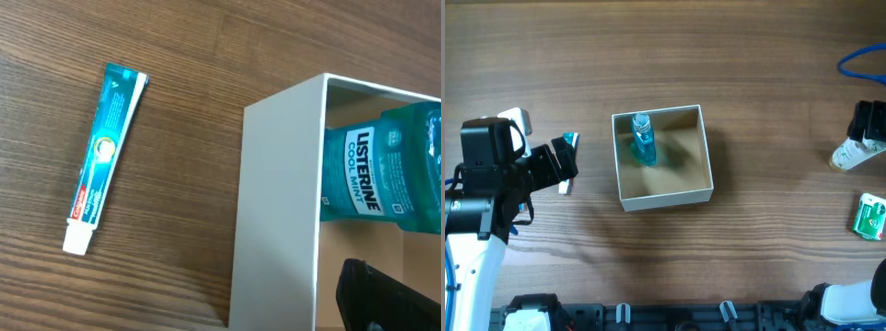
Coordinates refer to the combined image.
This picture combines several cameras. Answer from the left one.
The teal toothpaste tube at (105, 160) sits 6.7 inches from the gripper's fingertips.
